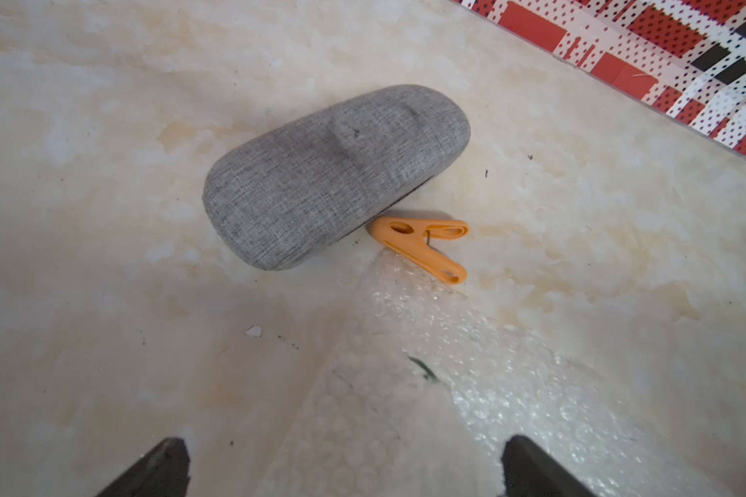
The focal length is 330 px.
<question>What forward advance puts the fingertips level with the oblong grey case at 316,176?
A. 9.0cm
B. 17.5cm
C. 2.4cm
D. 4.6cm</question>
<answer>A.</answer>
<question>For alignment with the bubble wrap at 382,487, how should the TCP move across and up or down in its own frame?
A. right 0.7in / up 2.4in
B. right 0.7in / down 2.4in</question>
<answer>B.</answer>
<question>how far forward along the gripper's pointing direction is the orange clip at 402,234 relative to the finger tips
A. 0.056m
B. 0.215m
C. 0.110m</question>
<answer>C.</answer>
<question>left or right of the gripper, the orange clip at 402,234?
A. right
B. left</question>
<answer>A.</answer>
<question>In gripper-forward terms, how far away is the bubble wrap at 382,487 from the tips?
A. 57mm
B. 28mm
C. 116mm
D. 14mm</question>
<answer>B.</answer>
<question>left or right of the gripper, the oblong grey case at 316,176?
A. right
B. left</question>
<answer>B.</answer>
